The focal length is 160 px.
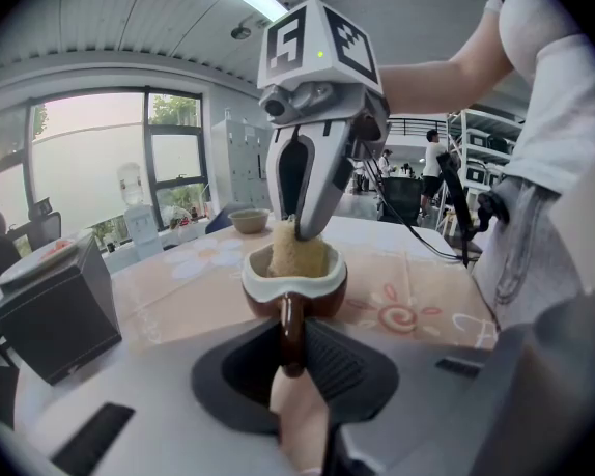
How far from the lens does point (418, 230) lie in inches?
15.38

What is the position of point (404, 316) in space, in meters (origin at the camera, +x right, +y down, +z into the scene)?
(0.118, 0.086, 0.142)

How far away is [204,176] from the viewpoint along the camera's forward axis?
2297 millimetres

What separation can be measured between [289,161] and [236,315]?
17.5 cm

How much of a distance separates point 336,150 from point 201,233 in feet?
7.782

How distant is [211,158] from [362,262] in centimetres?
270.6

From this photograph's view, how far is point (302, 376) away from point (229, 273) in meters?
0.183

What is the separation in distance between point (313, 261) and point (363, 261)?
0.486 ft

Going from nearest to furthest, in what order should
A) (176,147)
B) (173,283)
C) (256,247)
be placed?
(173,283) < (256,247) < (176,147)

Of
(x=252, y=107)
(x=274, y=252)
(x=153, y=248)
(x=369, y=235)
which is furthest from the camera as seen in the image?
(x=252, y=107)

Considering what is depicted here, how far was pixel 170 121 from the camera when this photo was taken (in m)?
1.598

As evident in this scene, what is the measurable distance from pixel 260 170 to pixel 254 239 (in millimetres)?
2420

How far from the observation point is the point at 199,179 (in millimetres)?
2244

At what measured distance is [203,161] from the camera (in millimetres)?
2212

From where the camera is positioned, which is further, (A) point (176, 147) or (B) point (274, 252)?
(A) point (176, 147)

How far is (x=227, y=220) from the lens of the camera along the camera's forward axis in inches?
30.89

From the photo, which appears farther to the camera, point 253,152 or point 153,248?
point 253,152

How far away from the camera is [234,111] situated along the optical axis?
7.146 ft

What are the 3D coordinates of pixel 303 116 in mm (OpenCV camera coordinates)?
(6, -105, 116)

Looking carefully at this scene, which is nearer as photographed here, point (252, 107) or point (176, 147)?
point (176, 147)

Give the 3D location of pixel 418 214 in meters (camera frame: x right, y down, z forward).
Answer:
(1.359, -0.271, 1.515)

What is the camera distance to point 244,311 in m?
0.160

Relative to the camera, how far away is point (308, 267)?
0.143m
